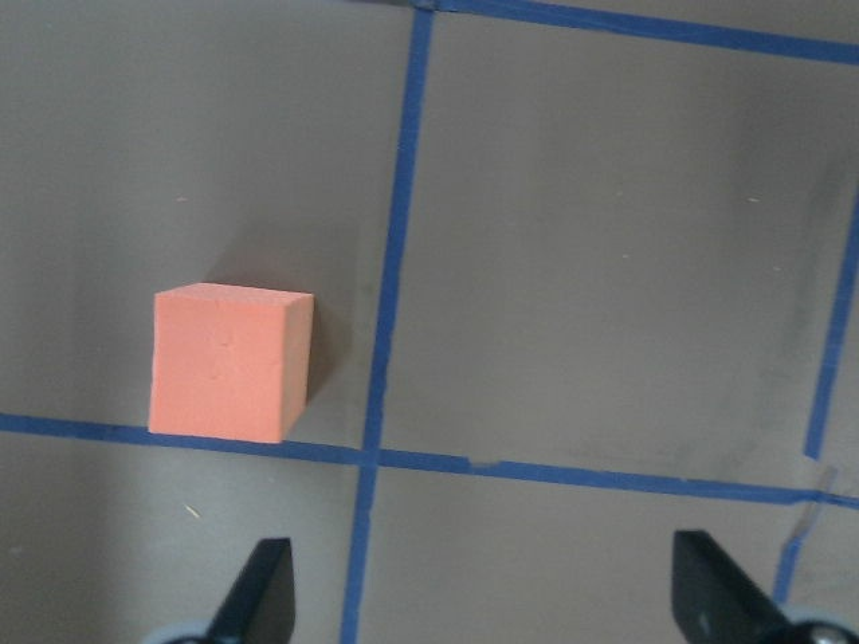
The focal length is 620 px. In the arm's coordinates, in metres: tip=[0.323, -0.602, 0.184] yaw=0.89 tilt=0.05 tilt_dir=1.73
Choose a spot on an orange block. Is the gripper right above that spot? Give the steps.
Orange block: pixel (231, 358)
Where the gripper would land: (446, 408)
Error right in the image ≈ -0.096 m
Error up in the image ≈ 0.037 m
Image right, in the arm's axes = (cos(yaw), sin(yaw)) = (cos(0.89), sin(0.89)) = (0.629, 0.777)
Image up, in the arm's axes = (-sin(yaw), cos(yaw)) = (-0.777, 0.629)
Move = error right × image right + error up × image up = -0.096 × (0.629, 0.777) + 0.037 × (-0.777, 0.629) = (-0.089, -0.051) m
Target = tip + move = (0.323, -0.602) + (-0.089, -0.051) = (0.234, -0.653) m
Distance to move = √((-0.089)² + (-0.051)²) = 0.103 m
Lined up (within 0.02 m)? 0.103 ≥ 0.02, so no
